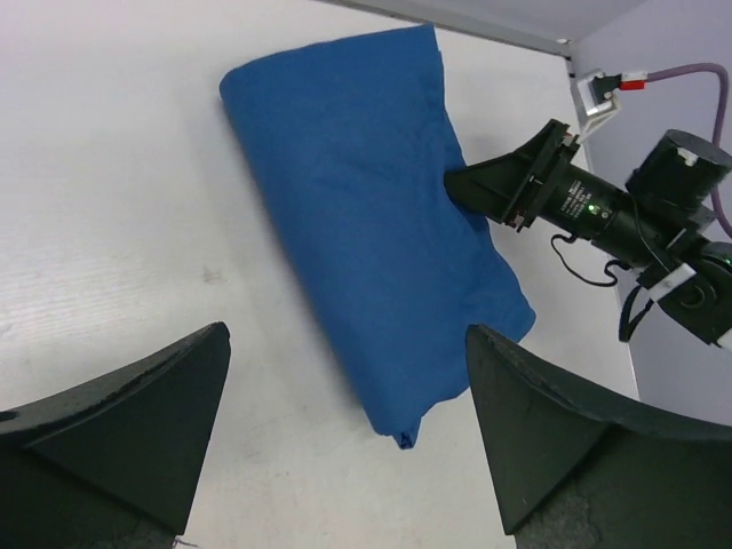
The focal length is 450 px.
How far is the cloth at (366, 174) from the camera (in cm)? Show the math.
Actual span ≈ 32.6 cm
Edges: (320, 43), (446, 399)
Span in the image = √((446 - 320)² + (399 - 43)²) = 378 px
Distance from the camera = focal length · actual span / span in the image = 450 · 32.6 / 378 = 38.8 cm
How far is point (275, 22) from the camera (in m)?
0.415
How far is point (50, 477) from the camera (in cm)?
6.5
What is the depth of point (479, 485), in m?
0.487
